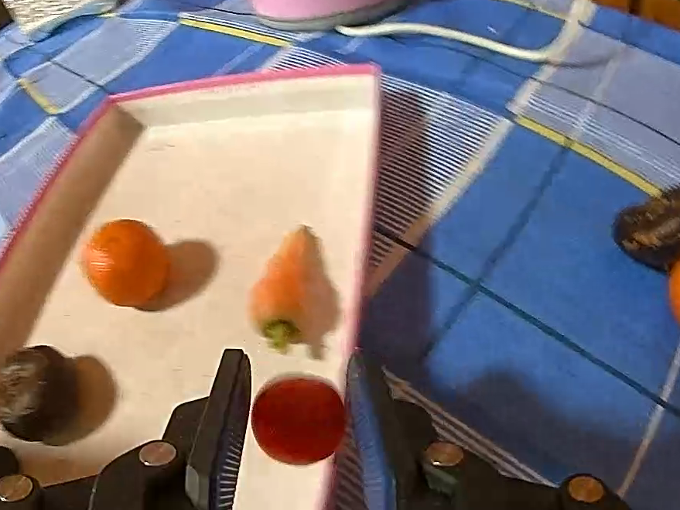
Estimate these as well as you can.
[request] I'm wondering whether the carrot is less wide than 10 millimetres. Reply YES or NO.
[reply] NO
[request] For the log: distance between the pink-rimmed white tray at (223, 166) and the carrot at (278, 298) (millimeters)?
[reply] 117 millimetres
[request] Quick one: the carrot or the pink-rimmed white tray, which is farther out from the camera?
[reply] The pink-rimmed white tray
